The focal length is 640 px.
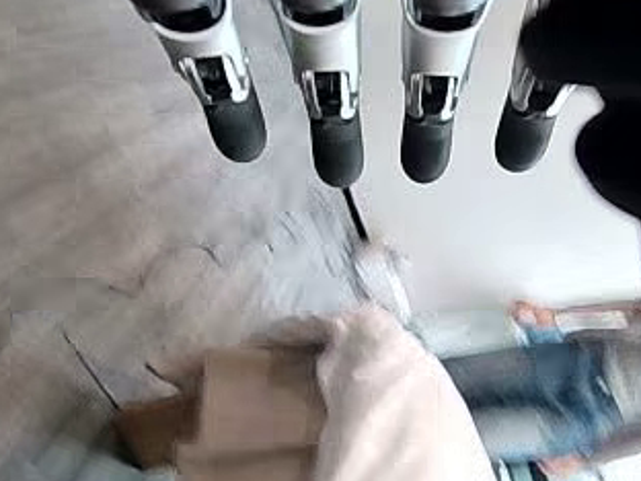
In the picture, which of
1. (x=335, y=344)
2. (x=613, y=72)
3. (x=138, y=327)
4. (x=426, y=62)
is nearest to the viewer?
(x=613, y=72)

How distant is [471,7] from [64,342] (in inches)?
41.41

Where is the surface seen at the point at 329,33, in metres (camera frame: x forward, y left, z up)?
(0.151, -0.003, 0.045)

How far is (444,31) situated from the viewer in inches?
5.81

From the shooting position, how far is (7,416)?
932mm

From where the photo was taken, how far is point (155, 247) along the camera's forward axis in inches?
54.97

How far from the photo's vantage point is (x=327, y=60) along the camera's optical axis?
0.159 metres

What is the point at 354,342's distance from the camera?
940mm

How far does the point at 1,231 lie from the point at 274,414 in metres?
0.479

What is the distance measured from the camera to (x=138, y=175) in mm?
1422

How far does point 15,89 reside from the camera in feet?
3.765

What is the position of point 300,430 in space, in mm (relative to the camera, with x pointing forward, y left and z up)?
(883, 27, -264)

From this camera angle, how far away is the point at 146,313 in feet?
4.289

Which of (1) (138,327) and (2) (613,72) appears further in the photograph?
(1) (138,327)

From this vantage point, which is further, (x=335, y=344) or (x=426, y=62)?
(x=335, y=344)

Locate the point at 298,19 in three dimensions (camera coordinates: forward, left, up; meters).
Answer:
(0.148, 0.004, 0.047)

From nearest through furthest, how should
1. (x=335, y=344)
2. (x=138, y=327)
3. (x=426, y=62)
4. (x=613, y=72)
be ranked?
(x=613, y=72), (x=426, y=62), (x=335, y=344), (x=138, y=327)

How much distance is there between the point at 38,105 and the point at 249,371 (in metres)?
0.575

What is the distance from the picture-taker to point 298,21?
5.86 inches

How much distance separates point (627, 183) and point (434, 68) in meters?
0.090

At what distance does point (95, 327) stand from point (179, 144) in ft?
1.985

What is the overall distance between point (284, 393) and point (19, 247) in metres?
0.454
